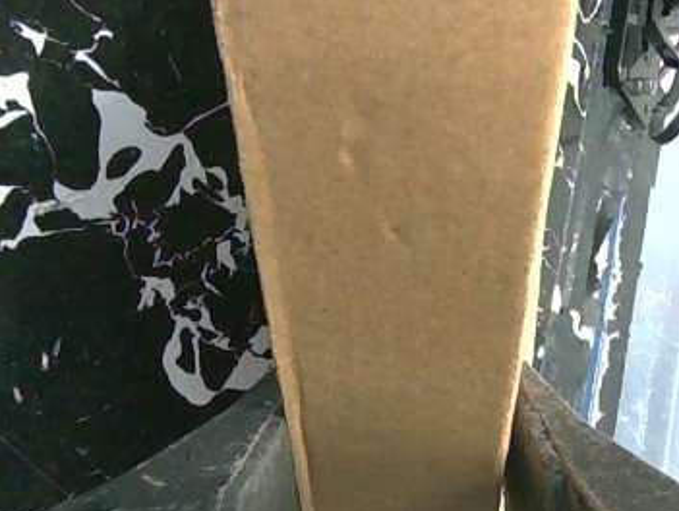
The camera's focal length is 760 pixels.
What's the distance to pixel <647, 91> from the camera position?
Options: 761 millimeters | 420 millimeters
420 millimeters
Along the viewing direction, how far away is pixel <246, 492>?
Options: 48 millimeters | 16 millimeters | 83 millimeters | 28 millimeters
83 millimeters
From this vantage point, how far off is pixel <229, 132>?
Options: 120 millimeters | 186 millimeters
186 millimeters
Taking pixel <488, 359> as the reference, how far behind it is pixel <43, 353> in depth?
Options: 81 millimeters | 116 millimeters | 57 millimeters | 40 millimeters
57 millimeters
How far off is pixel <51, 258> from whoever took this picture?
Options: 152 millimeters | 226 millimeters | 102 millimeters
152 millimeters
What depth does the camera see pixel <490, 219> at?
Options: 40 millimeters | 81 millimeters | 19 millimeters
81 millimeters
